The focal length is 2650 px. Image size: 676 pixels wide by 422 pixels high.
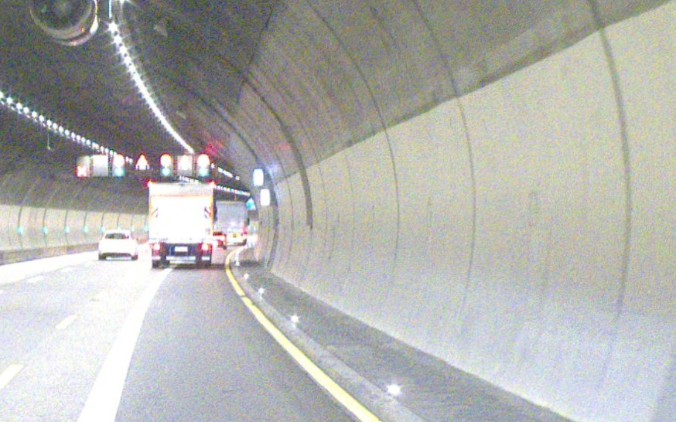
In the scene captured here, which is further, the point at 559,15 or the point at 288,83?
the point at 288,83

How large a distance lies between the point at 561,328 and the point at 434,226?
45.8ft

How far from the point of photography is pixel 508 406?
872 inches

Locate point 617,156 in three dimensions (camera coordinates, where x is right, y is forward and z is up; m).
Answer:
(2.23, 21.40, 0.43)

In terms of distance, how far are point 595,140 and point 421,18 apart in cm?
989

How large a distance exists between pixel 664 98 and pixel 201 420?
512 centimetres

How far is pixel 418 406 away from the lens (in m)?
22.6

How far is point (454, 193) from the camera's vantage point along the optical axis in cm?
3474

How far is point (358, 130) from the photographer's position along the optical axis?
50197 millimetres

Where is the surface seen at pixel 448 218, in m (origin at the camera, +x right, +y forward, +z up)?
(1.47, 35.50, -0.10)

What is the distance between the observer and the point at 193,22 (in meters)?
68.3

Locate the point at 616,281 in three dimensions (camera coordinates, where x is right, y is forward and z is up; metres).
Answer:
(2.23, 21.36, -0.57)

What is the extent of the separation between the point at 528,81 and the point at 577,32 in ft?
11.3

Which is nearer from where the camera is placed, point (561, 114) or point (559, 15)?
point (559, 15)

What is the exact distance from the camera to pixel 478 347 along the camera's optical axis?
29.0m

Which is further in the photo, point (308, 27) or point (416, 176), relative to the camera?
point (308, 27)

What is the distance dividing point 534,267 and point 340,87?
932 inches

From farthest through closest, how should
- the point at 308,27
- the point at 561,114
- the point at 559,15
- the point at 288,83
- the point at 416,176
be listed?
the point at 288,83 → the point at 308,27 → the point at 416,176 → the point at 561,114 → the point at 559,15

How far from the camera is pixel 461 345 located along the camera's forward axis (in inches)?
1223

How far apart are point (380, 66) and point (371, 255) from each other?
1096 cm

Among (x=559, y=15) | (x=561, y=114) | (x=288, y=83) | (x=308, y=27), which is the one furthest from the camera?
(x=288, y=83)

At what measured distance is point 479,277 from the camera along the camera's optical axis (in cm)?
3089

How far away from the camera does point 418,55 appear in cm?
3445
